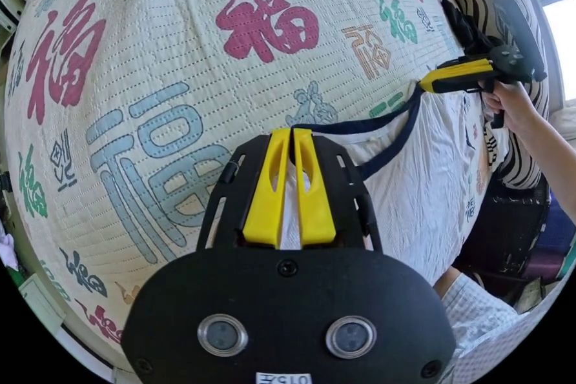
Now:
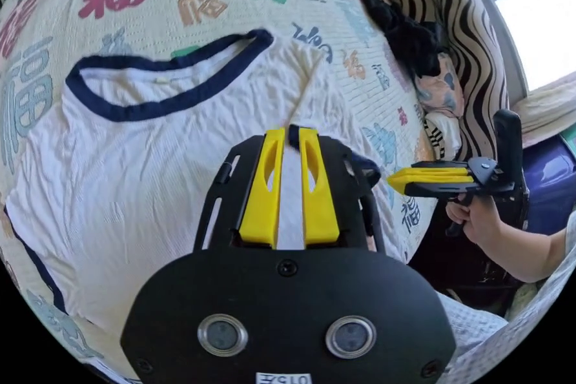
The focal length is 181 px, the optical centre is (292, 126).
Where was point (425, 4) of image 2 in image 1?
[487, 8]
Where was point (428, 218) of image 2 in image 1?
[478, 209]
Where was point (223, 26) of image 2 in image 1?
[395, 80]
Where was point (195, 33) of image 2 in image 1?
[379, 89]
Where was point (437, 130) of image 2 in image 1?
[493, 139]
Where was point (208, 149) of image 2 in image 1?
[399, 190]
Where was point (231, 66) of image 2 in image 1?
[408, 122]
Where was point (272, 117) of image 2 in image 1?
[425, 157]
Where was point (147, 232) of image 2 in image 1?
hidden
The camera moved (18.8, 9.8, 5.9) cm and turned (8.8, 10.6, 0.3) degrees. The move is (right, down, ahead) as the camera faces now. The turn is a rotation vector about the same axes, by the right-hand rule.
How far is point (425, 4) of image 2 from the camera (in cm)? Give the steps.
Same point in image 1: (487, 8)
Lens distortion: too large to triangulate
Depth by eye ≈ 58.9 cm
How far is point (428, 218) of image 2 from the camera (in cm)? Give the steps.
Same point in image 1: (478, 209)
Lens distortion: too large to triangulate
Depth by eye ≈ 37.1 cm
